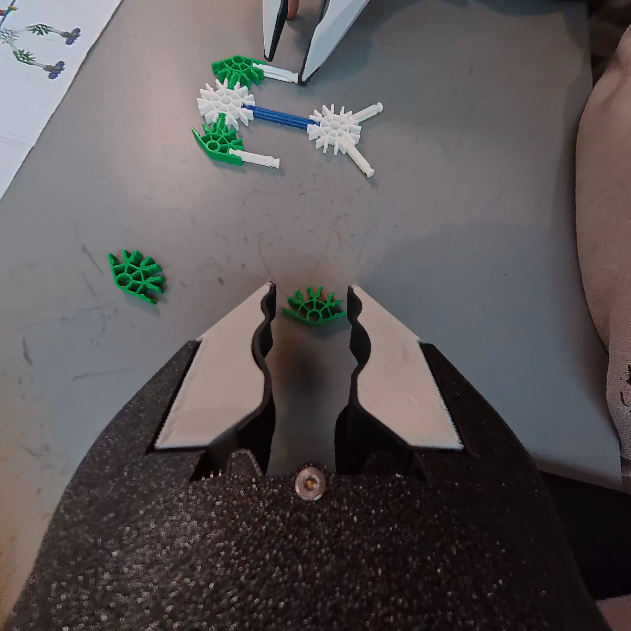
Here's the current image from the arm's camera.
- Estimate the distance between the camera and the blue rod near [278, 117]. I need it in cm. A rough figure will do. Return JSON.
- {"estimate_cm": 18}
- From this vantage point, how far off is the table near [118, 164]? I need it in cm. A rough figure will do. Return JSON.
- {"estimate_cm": 17}
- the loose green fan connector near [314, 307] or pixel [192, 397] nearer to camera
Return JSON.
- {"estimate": "pixel [192, 397]"}
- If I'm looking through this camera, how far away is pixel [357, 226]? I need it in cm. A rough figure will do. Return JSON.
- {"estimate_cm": 18}
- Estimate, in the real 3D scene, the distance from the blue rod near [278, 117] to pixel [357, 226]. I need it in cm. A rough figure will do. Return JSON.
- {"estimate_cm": 9}
